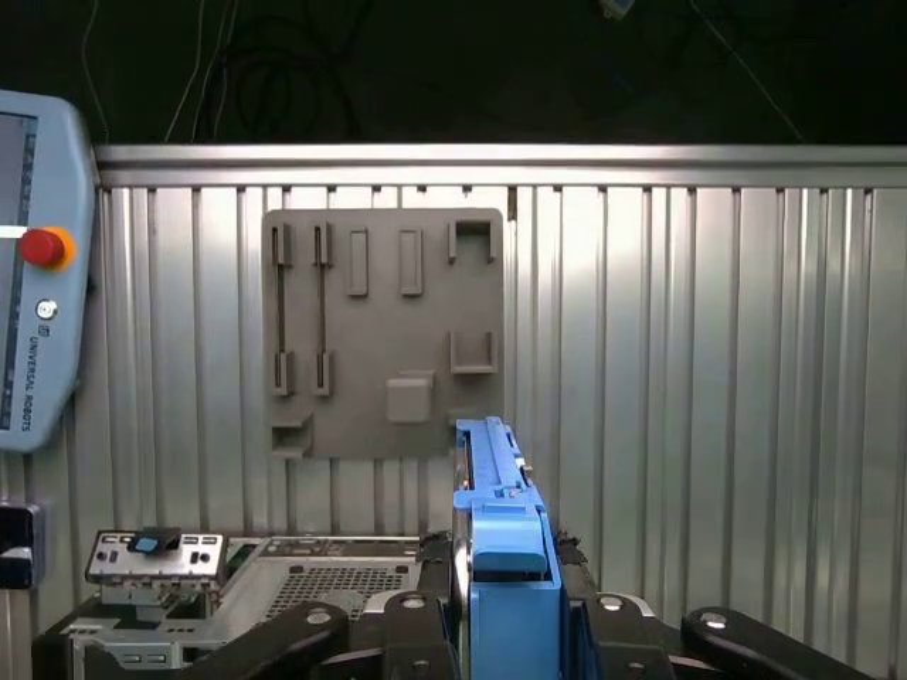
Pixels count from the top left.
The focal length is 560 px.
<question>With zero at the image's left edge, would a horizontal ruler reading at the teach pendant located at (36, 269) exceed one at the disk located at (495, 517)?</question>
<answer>no</answer>
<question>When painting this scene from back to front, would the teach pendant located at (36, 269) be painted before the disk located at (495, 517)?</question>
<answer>yes</answer>
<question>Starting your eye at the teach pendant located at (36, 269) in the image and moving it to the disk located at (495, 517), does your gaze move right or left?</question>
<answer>right</answer>
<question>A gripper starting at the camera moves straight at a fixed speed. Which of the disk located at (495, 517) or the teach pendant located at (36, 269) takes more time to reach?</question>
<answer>the teach pendant</answer>
